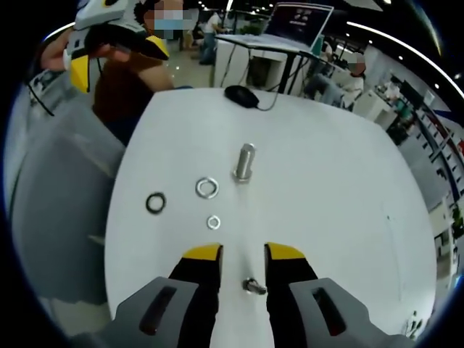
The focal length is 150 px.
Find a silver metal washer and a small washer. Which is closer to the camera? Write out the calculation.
Silver metal washer: at (205, 180), depth: about 23.7 cm
Small washer: at (160, 195), depth: about 21.1 cm
Compare the depths: 21.1 < 23.7
Answer: small washer
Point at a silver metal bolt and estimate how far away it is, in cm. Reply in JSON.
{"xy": [242, 173], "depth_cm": 23.0}
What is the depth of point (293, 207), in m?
0.230
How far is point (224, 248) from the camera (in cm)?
18.4
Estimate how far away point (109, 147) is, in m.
0.225
